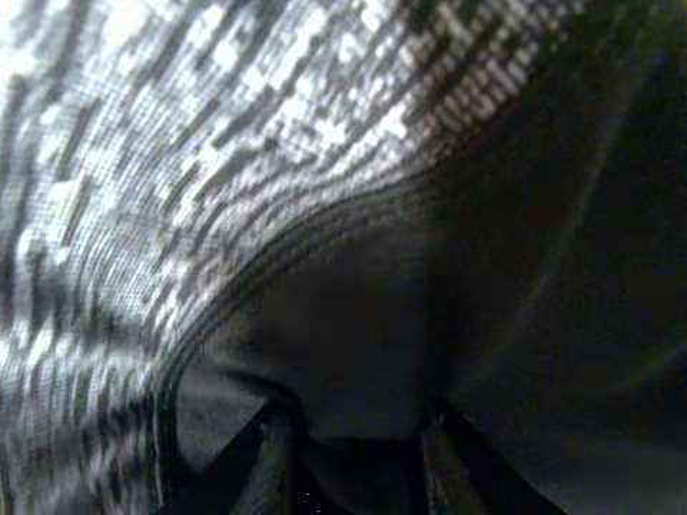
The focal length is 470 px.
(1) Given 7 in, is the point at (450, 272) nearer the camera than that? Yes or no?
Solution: Yes.
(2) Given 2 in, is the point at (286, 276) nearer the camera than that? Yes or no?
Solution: No.
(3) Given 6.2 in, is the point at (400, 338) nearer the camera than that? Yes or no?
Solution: Yes.
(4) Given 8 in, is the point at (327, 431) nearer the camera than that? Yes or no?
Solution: Yes.
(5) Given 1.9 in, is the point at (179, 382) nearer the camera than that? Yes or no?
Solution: No.
